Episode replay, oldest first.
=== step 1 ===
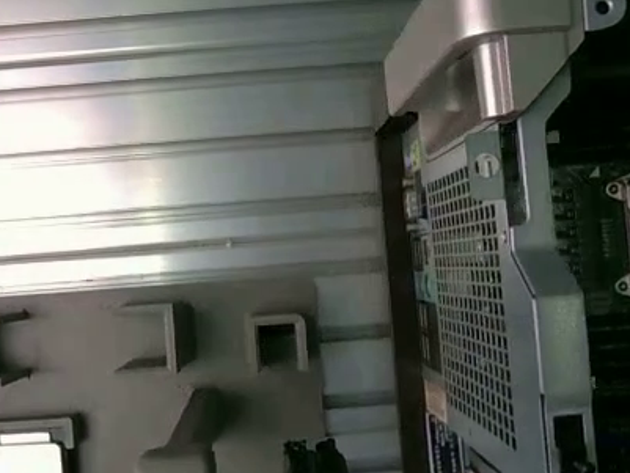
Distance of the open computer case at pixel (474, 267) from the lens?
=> 264 millimetres.
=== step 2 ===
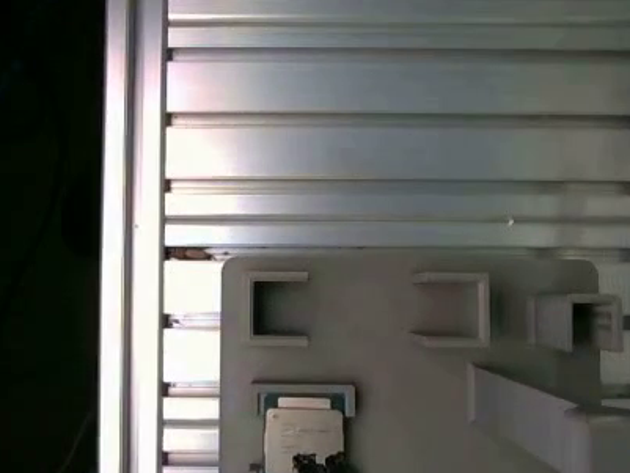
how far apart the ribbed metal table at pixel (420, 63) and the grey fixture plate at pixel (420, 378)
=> 185 millimetres.
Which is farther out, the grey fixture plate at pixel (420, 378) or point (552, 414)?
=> The grey fixture plate at pixel (420, 378).
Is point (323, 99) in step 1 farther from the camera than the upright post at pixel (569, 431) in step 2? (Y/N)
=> Y.
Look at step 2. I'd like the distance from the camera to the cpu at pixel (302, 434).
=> 338 millimetres.
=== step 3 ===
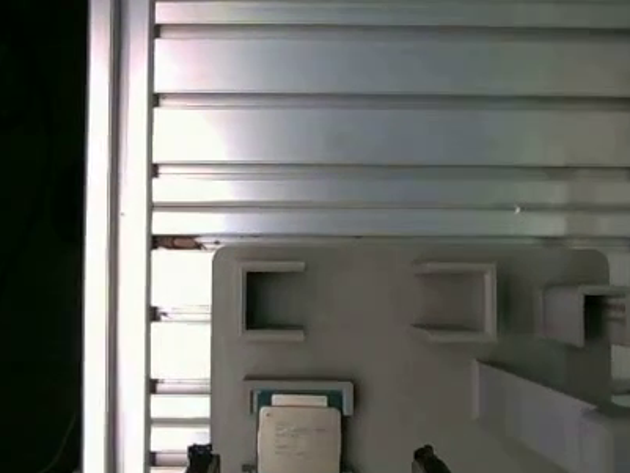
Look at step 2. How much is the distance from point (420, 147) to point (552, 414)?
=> 177 millimetres.
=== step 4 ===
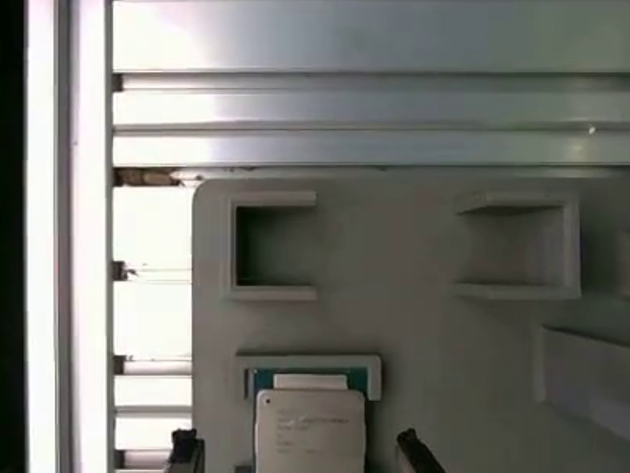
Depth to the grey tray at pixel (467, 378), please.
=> 262 millimetres.
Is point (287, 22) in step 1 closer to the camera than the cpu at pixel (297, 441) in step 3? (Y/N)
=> N.
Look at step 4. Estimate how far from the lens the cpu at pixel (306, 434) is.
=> 240 millimetres.
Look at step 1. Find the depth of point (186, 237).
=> 368 millimetres.
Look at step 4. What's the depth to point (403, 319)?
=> 260 millimetres.
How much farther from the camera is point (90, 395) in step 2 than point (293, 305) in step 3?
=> 791 millimetres.
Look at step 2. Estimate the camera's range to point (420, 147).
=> 376 millimetres.
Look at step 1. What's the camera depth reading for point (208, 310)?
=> 363 millimetres.
